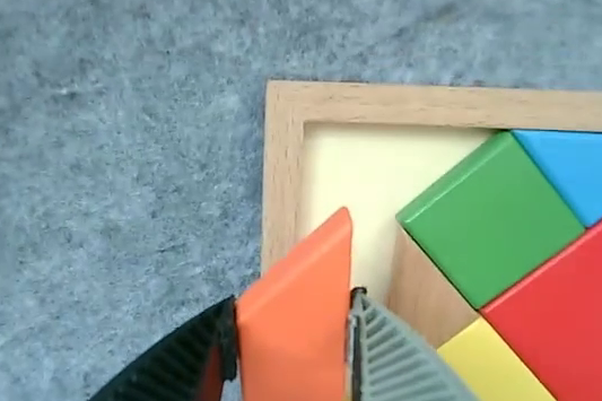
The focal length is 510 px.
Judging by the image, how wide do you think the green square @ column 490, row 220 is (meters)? 0.035
